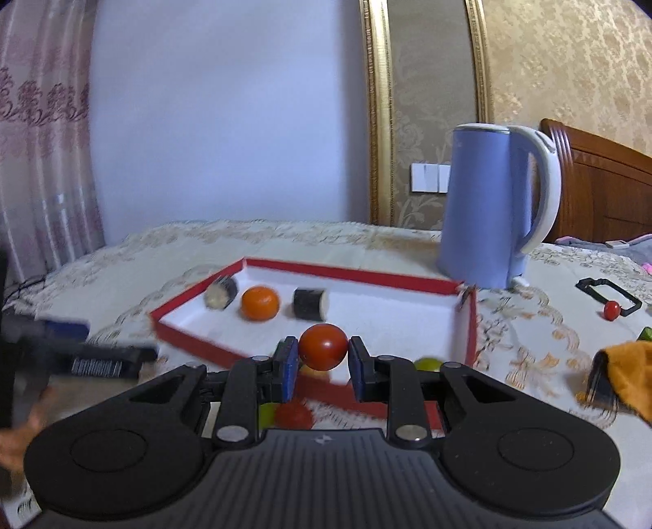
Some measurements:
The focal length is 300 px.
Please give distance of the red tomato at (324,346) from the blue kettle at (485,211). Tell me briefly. Roughly 341 mm in a straight line.
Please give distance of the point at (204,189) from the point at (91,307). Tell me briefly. Roughly 785 mm in a straight line.
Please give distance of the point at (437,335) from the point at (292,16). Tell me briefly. Roughly 1119 mm in a straight line.
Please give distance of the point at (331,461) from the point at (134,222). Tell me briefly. Roughly 1402 mm in a straight line.
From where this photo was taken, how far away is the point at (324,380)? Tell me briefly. Approximately 208 mm.
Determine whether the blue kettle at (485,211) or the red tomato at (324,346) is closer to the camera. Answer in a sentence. The red tomato is in front.
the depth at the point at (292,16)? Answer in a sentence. It's 797 mm away.
